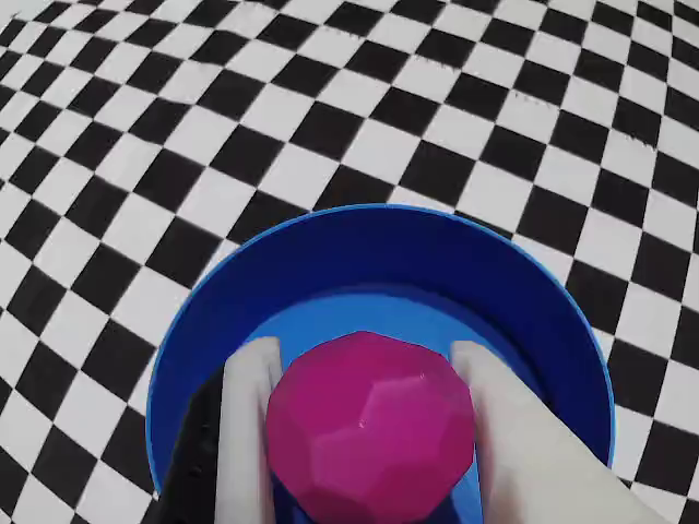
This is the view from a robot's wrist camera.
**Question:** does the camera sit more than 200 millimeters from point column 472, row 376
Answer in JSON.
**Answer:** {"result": false}

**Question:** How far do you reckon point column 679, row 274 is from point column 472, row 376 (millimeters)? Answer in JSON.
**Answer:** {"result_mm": 109}

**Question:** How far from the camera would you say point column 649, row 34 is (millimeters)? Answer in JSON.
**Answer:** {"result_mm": 235}

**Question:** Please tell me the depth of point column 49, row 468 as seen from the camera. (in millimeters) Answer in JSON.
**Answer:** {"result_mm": 139}

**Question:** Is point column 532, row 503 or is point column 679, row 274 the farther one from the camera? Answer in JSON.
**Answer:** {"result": "point column 679, row 274"}

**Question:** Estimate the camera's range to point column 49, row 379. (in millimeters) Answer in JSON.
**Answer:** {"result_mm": 152}

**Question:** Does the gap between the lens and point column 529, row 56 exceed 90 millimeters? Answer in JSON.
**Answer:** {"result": true}

